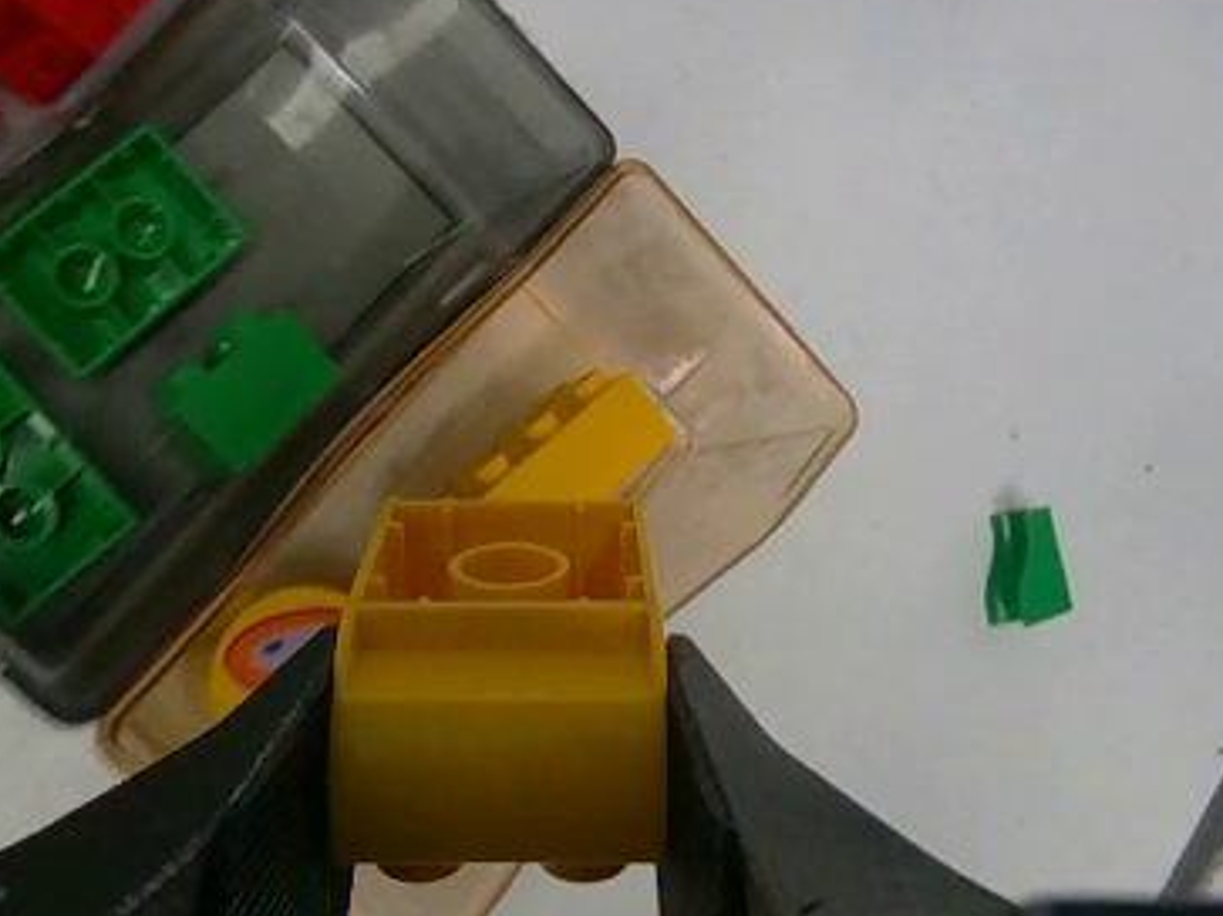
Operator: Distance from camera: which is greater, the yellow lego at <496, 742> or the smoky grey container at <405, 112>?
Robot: smoky grey container
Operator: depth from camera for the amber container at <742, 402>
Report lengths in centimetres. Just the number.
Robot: 32.1
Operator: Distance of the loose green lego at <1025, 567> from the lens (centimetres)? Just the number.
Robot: 38.3
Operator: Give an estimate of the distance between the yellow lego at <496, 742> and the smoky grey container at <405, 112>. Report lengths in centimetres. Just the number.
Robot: 22.9
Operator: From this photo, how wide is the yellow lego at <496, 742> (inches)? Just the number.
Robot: 1.2
